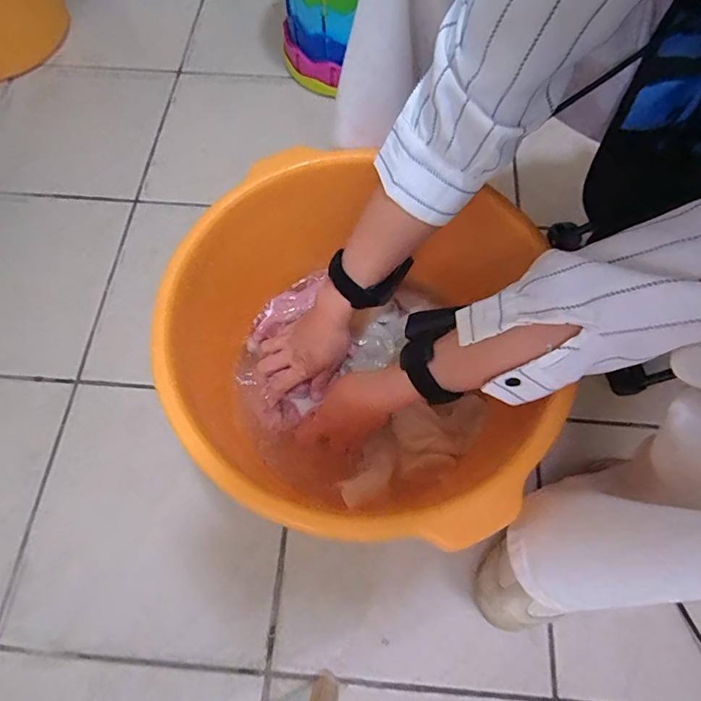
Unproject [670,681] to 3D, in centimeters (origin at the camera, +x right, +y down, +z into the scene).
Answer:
(34.3, 35.6, 48.2)

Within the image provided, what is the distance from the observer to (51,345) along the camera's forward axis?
0.62m

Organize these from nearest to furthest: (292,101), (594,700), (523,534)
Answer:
(523,534) < (594,700) < (292,101)

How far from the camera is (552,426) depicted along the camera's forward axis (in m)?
0.34

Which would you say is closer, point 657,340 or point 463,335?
point 657,340

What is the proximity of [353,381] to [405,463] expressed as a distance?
12.9cm

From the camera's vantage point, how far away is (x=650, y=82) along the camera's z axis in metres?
0.35

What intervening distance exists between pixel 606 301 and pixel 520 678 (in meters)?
0.43

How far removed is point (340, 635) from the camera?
493 millimetres

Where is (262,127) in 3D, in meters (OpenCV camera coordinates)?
(-0.152, -0.386, 0.778)

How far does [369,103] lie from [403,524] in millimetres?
362

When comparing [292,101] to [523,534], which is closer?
[523,534]

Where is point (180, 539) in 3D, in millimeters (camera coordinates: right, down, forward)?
(-200, 223, 530)

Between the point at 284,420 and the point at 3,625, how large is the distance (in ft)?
1.23

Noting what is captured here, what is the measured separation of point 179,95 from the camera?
2.652ft

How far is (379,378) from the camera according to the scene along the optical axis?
427 mm

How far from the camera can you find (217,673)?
47.2 centimetres

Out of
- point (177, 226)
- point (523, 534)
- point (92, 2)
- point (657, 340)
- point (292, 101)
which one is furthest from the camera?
point (92, 2)

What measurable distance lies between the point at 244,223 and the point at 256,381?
0.19m

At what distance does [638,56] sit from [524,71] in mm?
127

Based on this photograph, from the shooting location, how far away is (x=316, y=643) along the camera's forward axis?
489 millimetres

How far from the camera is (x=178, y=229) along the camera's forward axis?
692 mm

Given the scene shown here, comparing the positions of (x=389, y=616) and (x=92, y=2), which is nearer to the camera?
(x=389, y=616)
